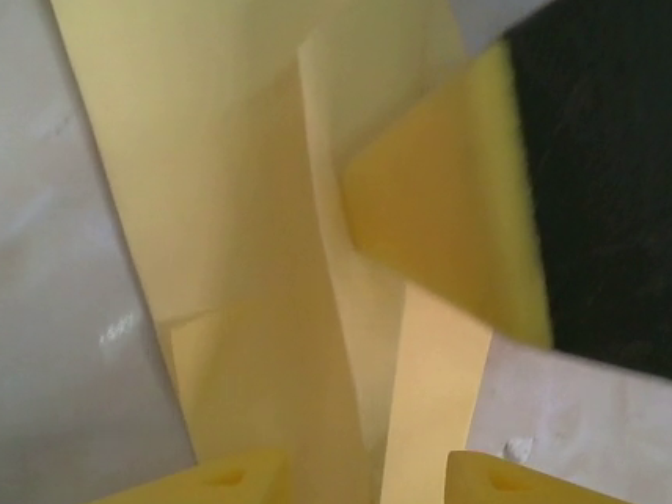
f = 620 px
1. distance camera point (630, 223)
approx. 5.6 cm
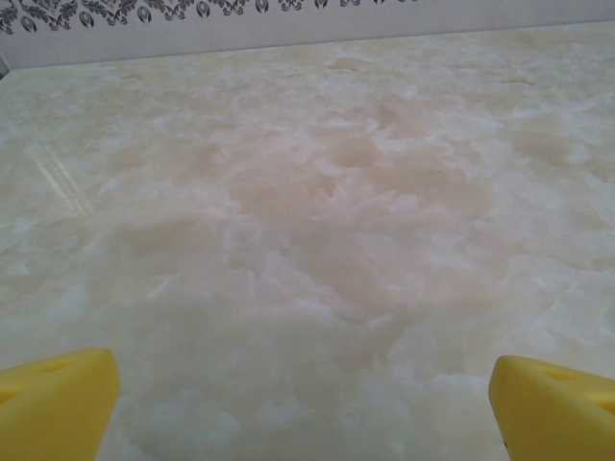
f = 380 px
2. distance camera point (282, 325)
approx. 19.0 cm
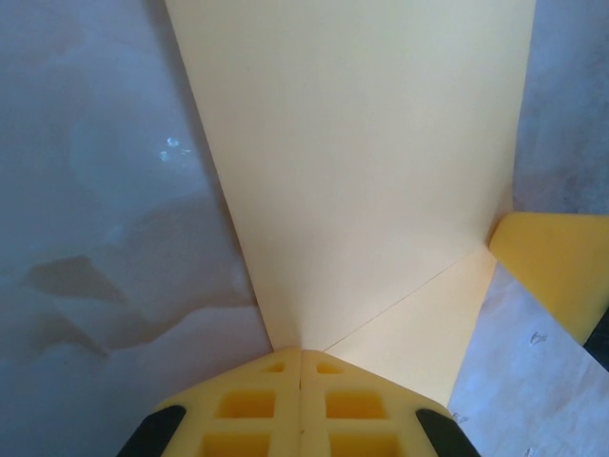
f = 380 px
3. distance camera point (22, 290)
approx. 6.2 cm
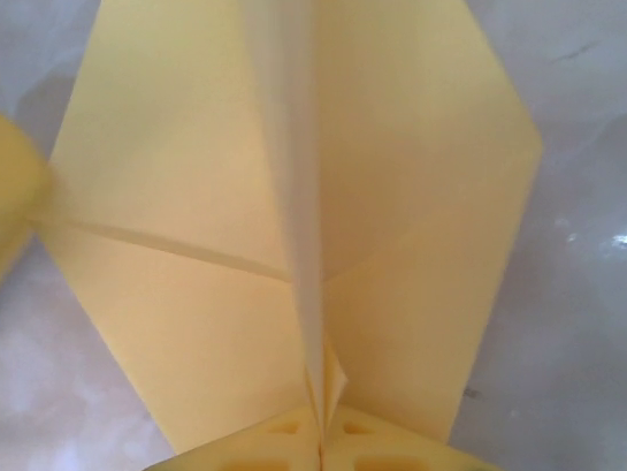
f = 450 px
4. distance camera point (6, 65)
approx. 13.5 cm
